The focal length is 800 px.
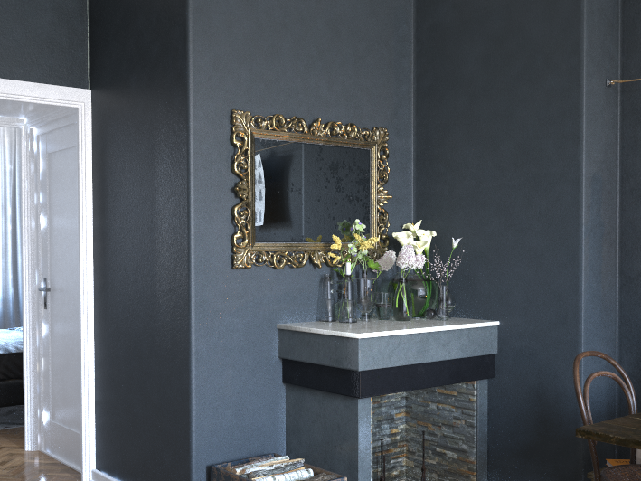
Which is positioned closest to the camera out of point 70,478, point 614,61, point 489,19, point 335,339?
point 335,339

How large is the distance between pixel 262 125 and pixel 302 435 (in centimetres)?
156

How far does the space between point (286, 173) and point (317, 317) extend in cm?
78

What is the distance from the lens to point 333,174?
14.1ft

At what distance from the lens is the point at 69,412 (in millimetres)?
4950

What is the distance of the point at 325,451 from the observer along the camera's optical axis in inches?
151

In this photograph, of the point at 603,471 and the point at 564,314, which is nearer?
the point at 603,471

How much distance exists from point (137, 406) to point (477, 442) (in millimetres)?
1800

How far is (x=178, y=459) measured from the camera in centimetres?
383

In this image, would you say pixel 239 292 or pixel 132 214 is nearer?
pixel 239 292

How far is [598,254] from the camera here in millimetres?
3942

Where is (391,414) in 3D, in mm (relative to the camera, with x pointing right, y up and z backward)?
(398, -985, -4518)

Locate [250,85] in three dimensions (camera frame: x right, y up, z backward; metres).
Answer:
(-0.34, 0.76, -3.98)

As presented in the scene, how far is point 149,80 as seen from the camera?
4054mm

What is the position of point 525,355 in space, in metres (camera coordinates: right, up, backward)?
(1.04, -0.59, -4.10)

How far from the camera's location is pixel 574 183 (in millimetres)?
3905

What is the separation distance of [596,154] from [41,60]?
2986 mm

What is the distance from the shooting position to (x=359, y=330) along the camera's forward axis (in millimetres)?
3747

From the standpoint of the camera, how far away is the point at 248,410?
395 centimetres

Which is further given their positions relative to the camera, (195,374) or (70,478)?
(70,478)

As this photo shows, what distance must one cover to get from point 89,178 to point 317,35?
1531 millimetres

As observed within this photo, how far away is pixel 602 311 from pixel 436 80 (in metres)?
1.57

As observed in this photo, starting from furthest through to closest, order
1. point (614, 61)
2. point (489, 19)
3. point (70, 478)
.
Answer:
1. point (70, 478)
2. point (489, 19)
3. point (614, 61)
